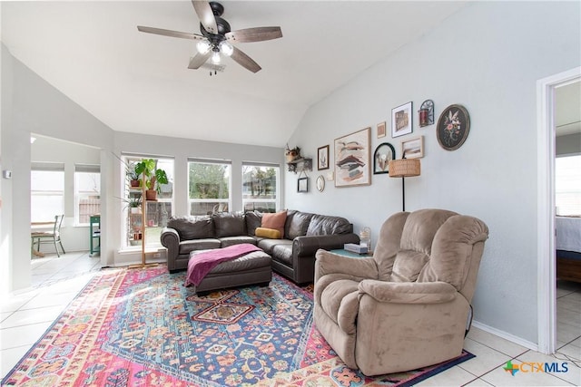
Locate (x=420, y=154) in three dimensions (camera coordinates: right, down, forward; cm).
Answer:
(143, -43, 284)

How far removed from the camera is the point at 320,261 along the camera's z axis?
226 centimetres

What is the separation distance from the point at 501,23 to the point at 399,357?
2.75m

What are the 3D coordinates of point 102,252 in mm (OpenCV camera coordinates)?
(-3192, 1000, 4391)

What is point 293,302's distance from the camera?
2.88m

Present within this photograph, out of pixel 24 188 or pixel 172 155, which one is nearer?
pixel 24 188

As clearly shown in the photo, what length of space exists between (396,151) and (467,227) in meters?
1.56

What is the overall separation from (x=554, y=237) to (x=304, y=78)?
3276mm

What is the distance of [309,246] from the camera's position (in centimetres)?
330

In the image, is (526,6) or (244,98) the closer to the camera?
(526,6)

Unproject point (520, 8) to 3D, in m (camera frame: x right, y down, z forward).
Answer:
(1.83, -1.47, 2.06)

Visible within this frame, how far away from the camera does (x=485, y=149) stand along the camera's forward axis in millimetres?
2297

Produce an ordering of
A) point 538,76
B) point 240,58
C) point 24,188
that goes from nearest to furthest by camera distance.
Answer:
1. point 538,76
2. point 240,58
3. point 24,188

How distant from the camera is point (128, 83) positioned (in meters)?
3.76

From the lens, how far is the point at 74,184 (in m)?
5.59

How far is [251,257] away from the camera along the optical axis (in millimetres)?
3250

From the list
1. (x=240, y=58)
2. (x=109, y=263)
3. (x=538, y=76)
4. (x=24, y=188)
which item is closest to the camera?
(x=538, y=76)

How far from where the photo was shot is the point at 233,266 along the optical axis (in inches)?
122

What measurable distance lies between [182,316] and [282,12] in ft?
10.1

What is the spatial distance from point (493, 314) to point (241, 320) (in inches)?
88.3

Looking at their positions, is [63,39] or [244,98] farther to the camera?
[244,98]

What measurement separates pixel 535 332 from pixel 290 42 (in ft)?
11.3

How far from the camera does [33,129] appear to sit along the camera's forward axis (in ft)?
10.5
